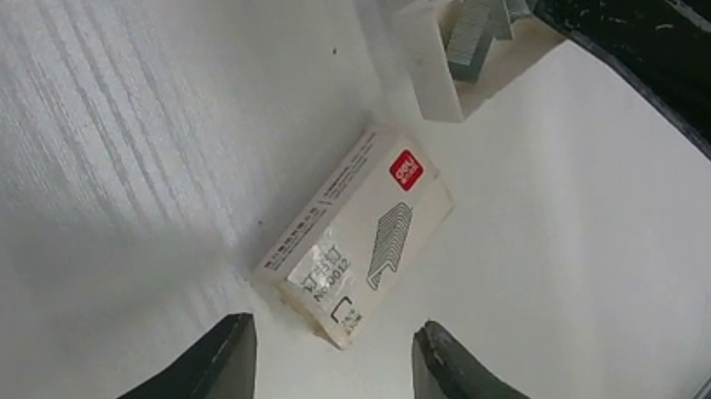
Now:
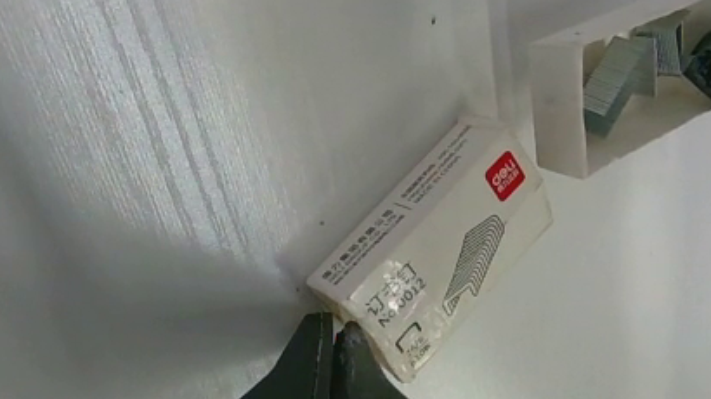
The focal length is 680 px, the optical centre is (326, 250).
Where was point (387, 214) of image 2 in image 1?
[313, 210]
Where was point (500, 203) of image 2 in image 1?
[405, 193]
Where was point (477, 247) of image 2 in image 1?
[390, 230]
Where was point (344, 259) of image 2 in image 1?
[281, 250]
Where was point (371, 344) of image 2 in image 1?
[310, 317]
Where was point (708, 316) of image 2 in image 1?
[621, 288]
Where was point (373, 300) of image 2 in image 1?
[307, 280]
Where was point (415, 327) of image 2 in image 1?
[346, 300]
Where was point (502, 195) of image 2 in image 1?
[405, 186]
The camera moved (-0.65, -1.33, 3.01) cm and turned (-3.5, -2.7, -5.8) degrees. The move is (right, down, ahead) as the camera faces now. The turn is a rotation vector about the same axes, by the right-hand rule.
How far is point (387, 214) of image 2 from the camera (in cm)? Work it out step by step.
Match in image 1: (313, 210)
Lens distortion: small
Corrected for the turn = (313, 210) rotated by (3.5, 2.7, 5.8) degrees = (351, 169)
Shift in y = 169 - 214 = -45 px
Pixels from centre = 169 - 250 = -81 px
Depth = (focal length * move down - pixels from centre * move ahead) / shift = (680 * (-1.33) - (-81) * 3.01) / (-45) = (-904.4 - (-243.81)) / (-45) = -660.59 / (-45) = 14.7 cm
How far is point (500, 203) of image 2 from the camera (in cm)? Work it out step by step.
Match in image 1: (405, 193)
Lens distortion: small
Corrected for the turn = (405, 193) rotated by (3.5, 2.7, 5.8) degrees = (446, 160)
Shift in x = 446 - 500 = -54 px
Pixels from centre = 446 - 326 = 120 px
Depth = (focal length * move right - pixels from centre * move ahead) / shift = (680 * (-0.65) - 120 * 3.01) / (-54) = (-442 - 361.2) / (-54) = -803.2 / (-54) = 14.9 cm
